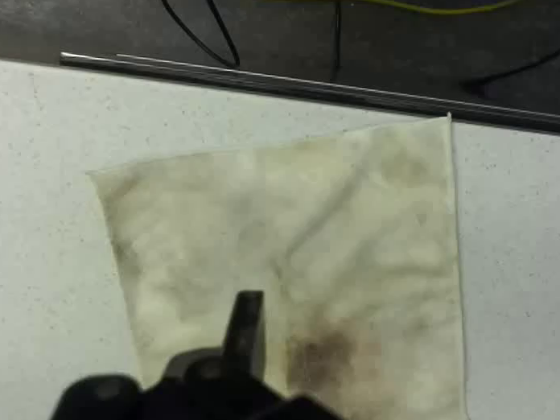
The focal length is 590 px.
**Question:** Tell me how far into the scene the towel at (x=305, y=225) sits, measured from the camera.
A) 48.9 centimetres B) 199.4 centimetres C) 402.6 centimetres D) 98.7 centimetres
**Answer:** A

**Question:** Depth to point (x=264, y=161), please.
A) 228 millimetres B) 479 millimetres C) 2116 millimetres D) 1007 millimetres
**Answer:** B

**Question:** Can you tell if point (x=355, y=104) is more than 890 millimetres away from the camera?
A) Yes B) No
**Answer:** B

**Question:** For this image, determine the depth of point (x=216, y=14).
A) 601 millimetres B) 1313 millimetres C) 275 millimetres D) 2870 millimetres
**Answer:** B

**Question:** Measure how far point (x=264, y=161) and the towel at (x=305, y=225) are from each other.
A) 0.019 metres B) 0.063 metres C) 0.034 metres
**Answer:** B

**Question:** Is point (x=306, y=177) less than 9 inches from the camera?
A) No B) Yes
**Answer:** A

